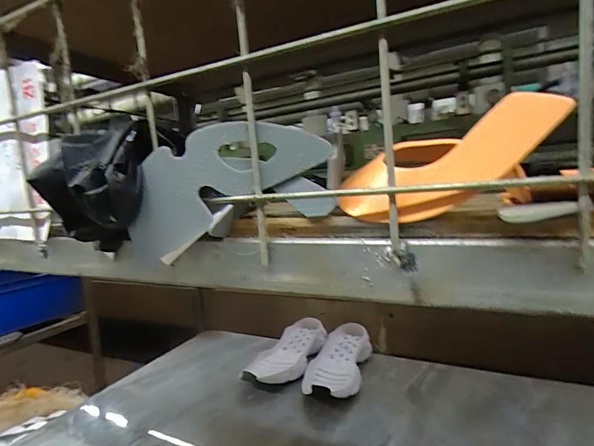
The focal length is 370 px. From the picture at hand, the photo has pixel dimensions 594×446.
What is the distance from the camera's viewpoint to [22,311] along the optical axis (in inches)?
52.03

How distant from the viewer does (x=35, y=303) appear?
1.36m

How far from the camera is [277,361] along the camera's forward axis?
0.81 meters

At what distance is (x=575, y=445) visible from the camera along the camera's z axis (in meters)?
0.54

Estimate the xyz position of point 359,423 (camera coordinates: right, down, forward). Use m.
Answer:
(0.106, 0.339, 0.628)

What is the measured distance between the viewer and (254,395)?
714 millimetres

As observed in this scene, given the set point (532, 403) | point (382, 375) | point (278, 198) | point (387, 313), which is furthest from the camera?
point (387, 313)

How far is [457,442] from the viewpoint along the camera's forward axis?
1.870ft

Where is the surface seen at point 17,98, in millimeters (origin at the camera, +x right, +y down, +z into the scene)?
(-207, -93, 275)

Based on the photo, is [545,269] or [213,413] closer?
[545,269]

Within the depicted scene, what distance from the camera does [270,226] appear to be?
0.641 ft

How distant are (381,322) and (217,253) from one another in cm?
143.5

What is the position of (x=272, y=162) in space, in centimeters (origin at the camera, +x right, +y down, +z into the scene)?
(-1.2, -3.0, 18.6)

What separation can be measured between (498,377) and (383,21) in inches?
30.82

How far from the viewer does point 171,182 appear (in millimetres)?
196

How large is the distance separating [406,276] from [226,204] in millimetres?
98

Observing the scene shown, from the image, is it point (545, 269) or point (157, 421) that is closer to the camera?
point (545, 269)

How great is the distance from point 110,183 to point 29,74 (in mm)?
166

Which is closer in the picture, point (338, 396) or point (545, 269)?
point (545, 269)

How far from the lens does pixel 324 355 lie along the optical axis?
0.83 m

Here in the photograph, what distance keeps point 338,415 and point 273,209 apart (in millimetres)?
586

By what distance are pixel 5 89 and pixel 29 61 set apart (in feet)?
0.11

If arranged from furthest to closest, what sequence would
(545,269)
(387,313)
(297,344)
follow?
(387,313) → (297,344) → (545,269)
